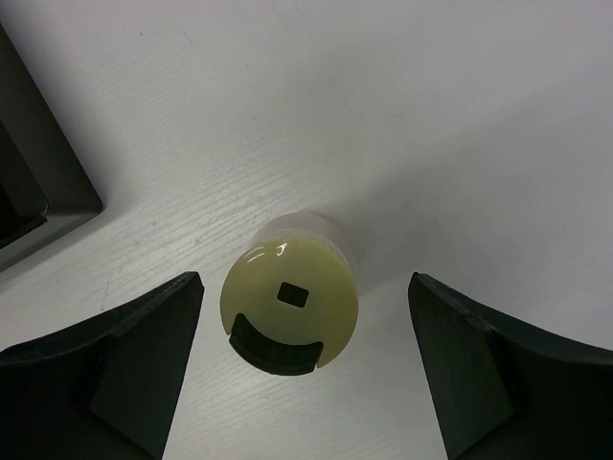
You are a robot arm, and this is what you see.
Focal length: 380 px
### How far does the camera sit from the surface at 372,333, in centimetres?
23.1

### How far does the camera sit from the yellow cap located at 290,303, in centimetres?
12.3

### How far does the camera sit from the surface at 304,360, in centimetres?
12.5

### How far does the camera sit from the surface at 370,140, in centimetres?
22.6

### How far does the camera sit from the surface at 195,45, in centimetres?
22.7

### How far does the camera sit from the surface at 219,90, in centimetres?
22.8

